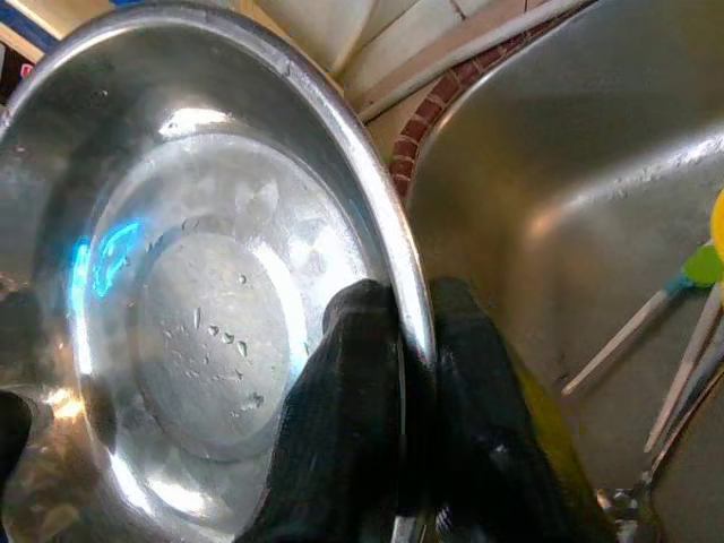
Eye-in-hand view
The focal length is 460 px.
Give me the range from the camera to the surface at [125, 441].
16.1 centimeters
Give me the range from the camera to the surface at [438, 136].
32.7 centimeters
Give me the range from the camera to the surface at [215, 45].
9.8 centimeters
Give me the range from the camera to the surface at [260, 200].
13.0 centimeters
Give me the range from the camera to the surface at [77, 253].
16.7 centimeters
